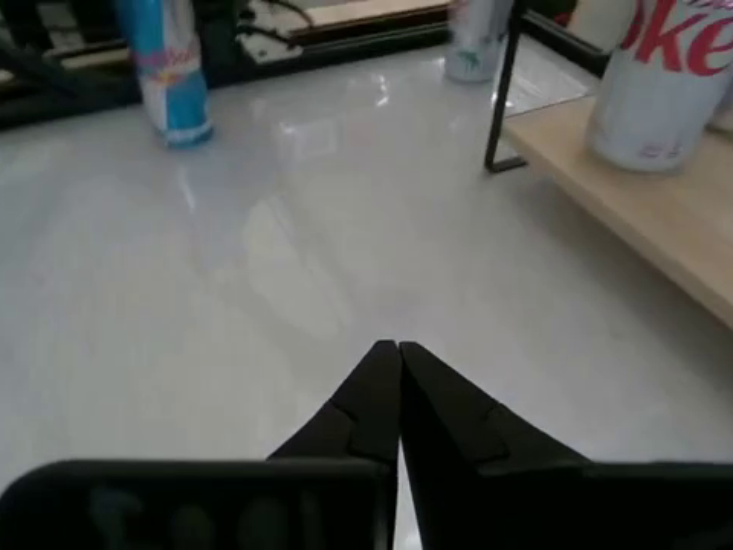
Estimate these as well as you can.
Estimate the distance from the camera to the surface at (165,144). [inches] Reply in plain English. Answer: Roughly 16.7 inches from the viewpoint.
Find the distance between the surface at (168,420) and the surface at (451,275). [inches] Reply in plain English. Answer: Just about 7.5 inches.
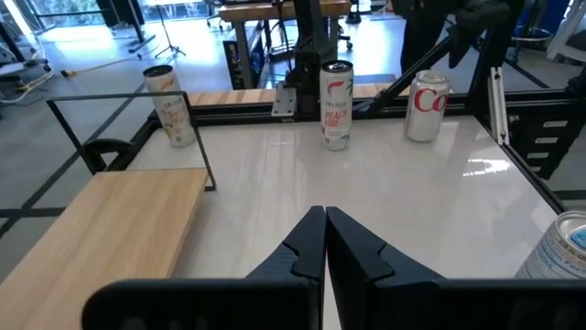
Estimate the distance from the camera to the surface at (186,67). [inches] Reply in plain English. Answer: Roughly 126.8 inches from the viewpoint.
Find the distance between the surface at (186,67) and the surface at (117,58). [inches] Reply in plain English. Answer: Just about 40.0 inches.
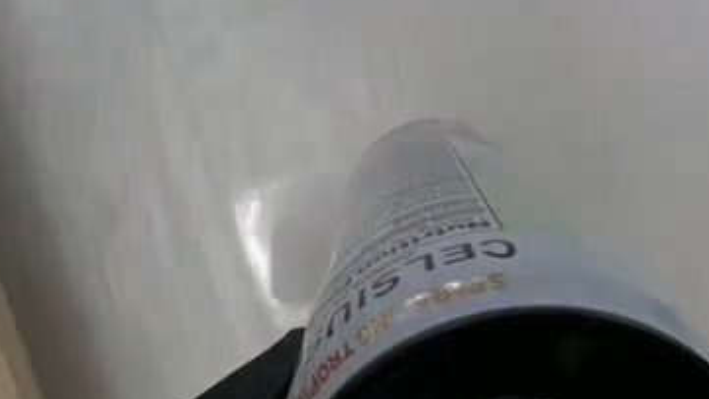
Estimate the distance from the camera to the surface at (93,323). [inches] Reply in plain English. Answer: Roughly 10.4 inches from the viewpoint.
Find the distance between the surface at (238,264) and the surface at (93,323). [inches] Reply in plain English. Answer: Just about 2.5 inches.
